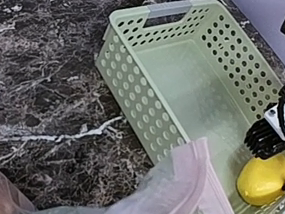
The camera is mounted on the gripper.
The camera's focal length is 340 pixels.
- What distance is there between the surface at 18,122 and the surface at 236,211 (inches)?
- 11.2 in
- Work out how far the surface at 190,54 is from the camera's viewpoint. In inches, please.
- 20.5 in
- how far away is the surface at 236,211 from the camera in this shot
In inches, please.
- 16.3 in
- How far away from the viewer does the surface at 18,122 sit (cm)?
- 35.0 cm
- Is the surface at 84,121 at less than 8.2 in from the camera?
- No
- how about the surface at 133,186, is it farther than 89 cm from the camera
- No
